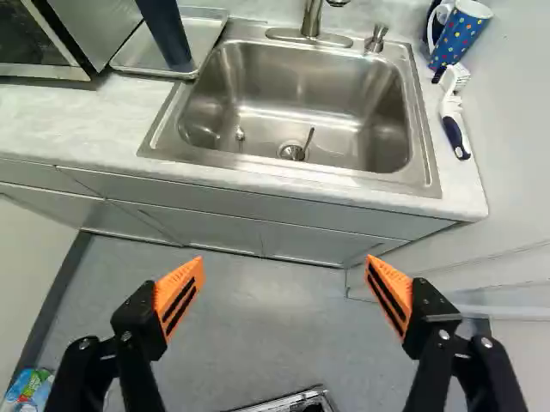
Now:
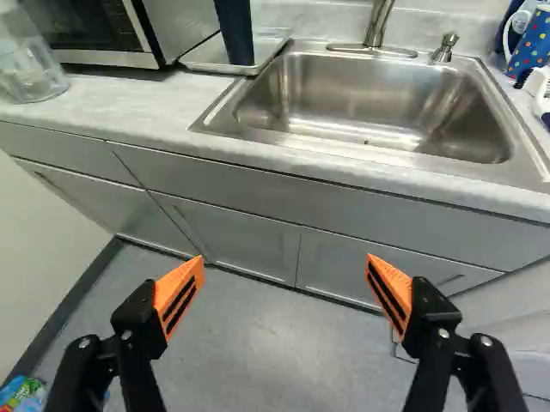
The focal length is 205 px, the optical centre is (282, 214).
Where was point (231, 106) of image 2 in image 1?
[175, 120]
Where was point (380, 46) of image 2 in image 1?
[317, 35]
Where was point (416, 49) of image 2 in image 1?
[353, 34]
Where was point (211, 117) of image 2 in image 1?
[157, 137]
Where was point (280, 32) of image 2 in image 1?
[216, 12]
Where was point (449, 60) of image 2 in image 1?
[380, 50]
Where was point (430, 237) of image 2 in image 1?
[353, 224]
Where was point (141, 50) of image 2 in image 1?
[67, 64]
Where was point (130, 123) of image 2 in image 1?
[77, 148]
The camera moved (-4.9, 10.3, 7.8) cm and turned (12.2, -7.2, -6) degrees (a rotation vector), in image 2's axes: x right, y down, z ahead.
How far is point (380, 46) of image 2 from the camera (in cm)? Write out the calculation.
Same point in image 1: (317, 35)
Lens distortion: small
With the camera's turn undone = (317, 35) rotated by (-12.2, 7.2, 6) degrees = (352, 102)
Shift in y = 102 - 46 = 56 px
Pixels from centre = 102 - 214 = -112 px
Depth = (focal length · move down - pixels from centre · move ahead) / shift = (205 · 10.3 - (-112) · 7.8) / 56 = (2111.5 - (-873.6)) / 56 = 2985.1 / 56 = 53.3 cm
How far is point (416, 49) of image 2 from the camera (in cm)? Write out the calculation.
Same point in image 1: (353, 34)
Lens distortion: small
With the camera's turn undone = (353, 34) rotated by (-12.2, 7.2, 6) degrees = (386, 101)
Shift in y = 101 - 49 = 52 px
Pixels from centre = 101 - 214 = -113 px
Depth = (focal length · move down - pixels from centre · move ahead) / shift = (205 · 10.3 - (-113) · 7.8) / 52 = (2111.5 - (-881.4)) / 52 = 2992.9 / 52 = 57.6 cm
